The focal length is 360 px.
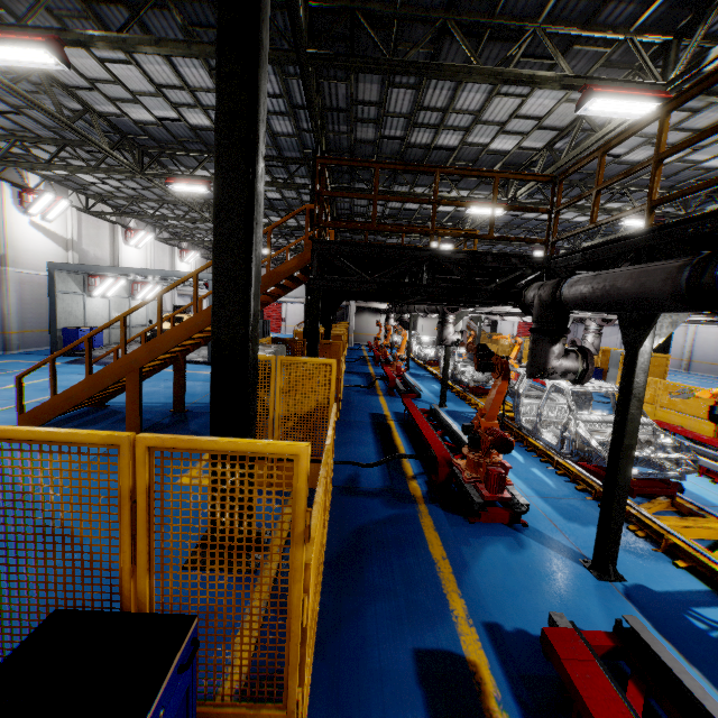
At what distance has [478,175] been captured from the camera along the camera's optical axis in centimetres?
596

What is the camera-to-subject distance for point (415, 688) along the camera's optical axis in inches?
116

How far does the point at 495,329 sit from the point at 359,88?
80.2 ft

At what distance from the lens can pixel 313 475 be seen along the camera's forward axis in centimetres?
616

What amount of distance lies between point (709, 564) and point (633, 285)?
3805 millimetres

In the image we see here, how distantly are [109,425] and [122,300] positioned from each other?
17.5 meters

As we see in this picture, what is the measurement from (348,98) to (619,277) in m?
9.90

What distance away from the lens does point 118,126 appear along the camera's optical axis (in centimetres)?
1298

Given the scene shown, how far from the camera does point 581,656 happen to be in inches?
104

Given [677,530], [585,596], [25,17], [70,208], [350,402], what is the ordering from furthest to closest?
[70,208]
[350,402]
[25,17]
[677,530]
[585,596]

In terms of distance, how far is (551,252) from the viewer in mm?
6055

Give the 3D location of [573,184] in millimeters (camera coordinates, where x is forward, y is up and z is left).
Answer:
(15055, 7316, -9009)

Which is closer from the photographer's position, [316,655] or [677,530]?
[316,655]

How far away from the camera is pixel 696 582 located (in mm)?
4449

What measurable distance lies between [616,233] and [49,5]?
76.6ft

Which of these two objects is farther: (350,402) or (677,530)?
(350,402)

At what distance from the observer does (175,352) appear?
29.7ft

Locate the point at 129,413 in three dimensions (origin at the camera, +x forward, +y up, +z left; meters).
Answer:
(7.86, -1.19, 5.02)

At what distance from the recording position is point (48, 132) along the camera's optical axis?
45.6 feet

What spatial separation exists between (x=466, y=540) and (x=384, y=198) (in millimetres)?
5397

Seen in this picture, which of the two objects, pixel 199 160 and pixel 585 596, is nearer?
pixel 585 596

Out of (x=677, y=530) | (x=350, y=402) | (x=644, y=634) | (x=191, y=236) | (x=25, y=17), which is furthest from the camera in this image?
(x=191, y=236)

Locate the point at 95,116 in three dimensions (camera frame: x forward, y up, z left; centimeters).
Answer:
(1202, 813, 881)
